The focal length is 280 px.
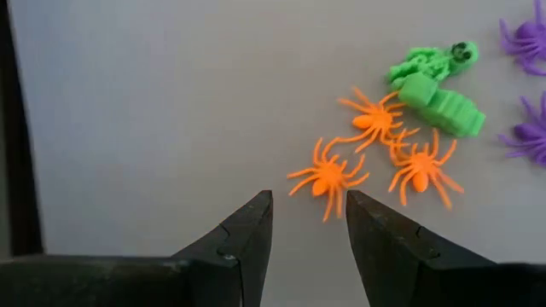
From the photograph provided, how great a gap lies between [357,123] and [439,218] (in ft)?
0.168

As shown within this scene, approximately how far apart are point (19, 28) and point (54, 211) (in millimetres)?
89

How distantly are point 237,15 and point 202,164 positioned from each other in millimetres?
74

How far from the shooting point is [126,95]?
0.427 ft

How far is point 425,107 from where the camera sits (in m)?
0.108

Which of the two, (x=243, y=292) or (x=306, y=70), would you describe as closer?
(x=243, y=292)

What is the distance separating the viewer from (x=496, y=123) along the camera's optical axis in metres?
0.114

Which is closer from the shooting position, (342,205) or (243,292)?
(243,292)

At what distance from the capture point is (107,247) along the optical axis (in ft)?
0.401

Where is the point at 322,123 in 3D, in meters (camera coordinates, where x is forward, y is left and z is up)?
(0.122, -0.021, 0.014)

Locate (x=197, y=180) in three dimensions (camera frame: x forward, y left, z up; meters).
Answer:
(0.123, 0.035, -0.011)

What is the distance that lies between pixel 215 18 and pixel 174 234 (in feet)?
0.341

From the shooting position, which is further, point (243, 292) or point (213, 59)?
point (213, 59)

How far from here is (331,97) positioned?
123 mm

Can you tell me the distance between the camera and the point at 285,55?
0.128 meters

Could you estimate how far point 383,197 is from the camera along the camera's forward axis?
0.376 ft

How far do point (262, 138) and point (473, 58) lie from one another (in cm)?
9.2

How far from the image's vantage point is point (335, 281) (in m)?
0.112

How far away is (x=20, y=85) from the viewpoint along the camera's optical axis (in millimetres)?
131

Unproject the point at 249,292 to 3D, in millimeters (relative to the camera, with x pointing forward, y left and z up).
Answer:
(69, 6, -34)
